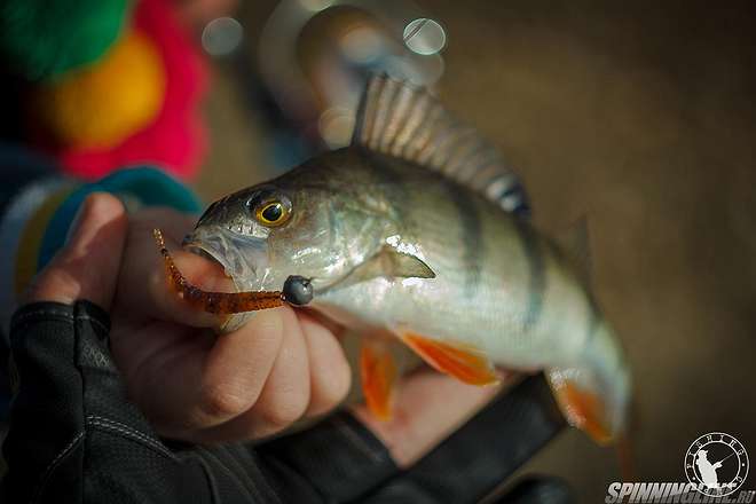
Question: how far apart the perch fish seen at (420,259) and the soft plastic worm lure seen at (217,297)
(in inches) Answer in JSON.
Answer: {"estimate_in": 2.8}

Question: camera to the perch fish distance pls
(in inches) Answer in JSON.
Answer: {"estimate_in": 13.5}

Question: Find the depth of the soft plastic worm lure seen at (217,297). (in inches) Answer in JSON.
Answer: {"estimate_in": 11.7}

